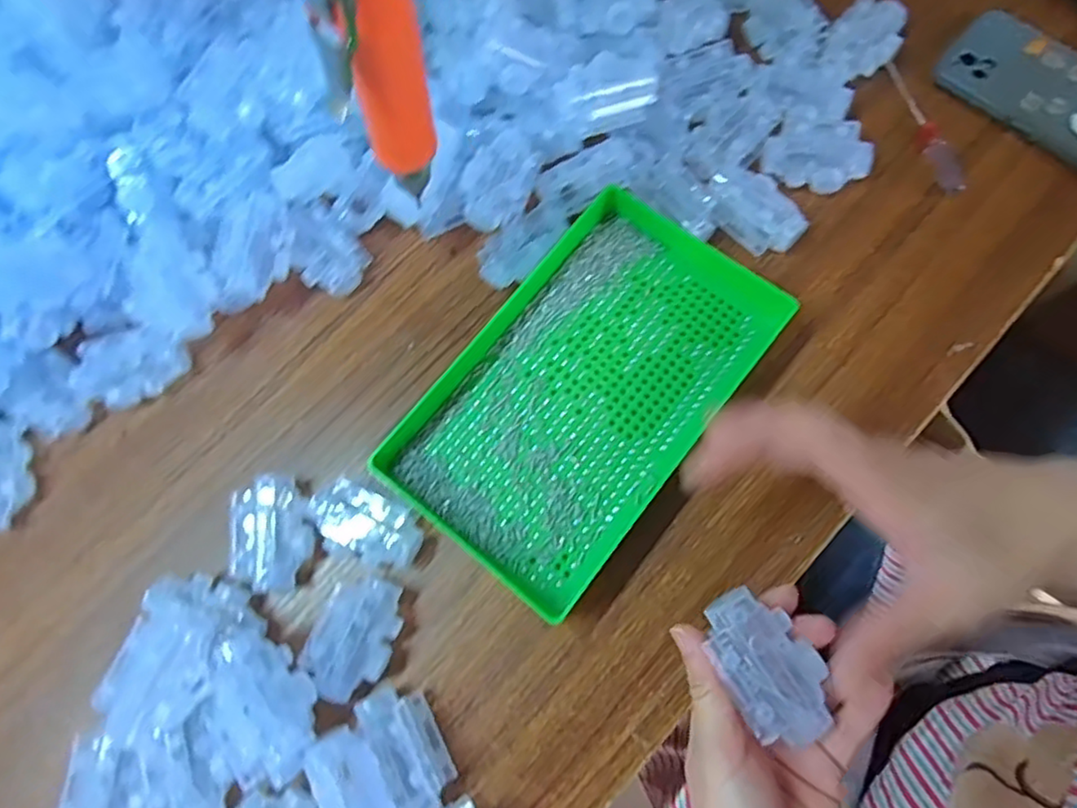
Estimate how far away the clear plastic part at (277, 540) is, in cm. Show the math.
Endpoints: (273, 474), (273, 592)
Physical size ≈ 7.4 cm
Size in the image = 592 - 474 = 118 px
Focal length ≈ 640 px
Depth = focal length × physical size / size in the image = 640 × 7.4 / 118 = 40.1 cm
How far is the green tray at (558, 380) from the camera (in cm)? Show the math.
Endpoints: (697, 236), (462, 545)
Physical size ≈ 24.7 cm
Size in the image = √((697 - 462)² + (545 - 236)²) = 388 px
Depth = focal length × physical size / size in the image = 640 × 24.7 / 388 = 40.7 cm
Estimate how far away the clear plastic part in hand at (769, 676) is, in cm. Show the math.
Endpoints: (725, 593), (815, 741)
Physical size ≈ 8.2 cm
Size in the image = √((815 - 725)² + (741 - 593)²) = 173 px
Depth = focal length × physical size / size in the image = 640 × 8.2 / 173 = 30.3 cm
